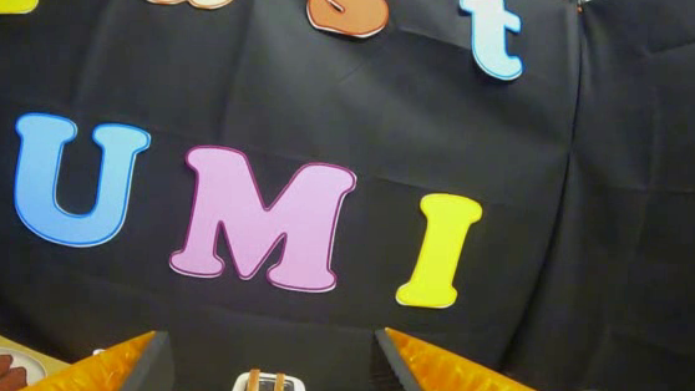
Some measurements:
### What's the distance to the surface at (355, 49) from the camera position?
85.3 centimetres

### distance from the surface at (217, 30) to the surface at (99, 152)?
39.6 centimetres

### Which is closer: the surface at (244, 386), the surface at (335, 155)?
the surface at (244, 386)

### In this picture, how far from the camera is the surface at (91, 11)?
71.2 centimetres

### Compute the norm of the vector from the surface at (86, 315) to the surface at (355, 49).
90.5 centimetres

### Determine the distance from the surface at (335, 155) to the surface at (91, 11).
68.7 centimetres

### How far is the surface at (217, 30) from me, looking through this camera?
78.1 centimetres

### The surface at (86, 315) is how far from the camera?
72.2 centimetres

